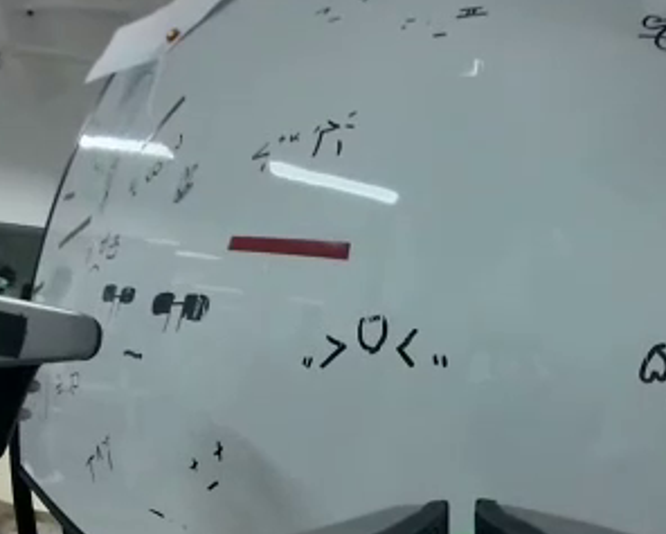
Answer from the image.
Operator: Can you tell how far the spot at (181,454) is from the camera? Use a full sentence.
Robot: The spot at (181,454) lies at roughly 23.8 cm from the camera.
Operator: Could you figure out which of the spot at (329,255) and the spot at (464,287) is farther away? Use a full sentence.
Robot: Between the spot at (329,255) and the spot at (464,287), the one lying at greater depth is the spot at (329,255).
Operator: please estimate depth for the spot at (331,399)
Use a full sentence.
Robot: From the look of it, the spot at (331,399) is 18.0 cm from the camera.
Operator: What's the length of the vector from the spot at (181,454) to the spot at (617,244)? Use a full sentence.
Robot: Measured point to point, the spot at (181,454) and the spot at (617,244) are 31.2 cm apart.
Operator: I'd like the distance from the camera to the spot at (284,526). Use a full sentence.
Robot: From the look of it, the spot at (284,526) is 17.5 cm from the camera.
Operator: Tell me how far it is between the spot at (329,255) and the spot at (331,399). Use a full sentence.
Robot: A string stretched from the spot at (329,255) to the spot at (331,399) would measure 8.3 cm.
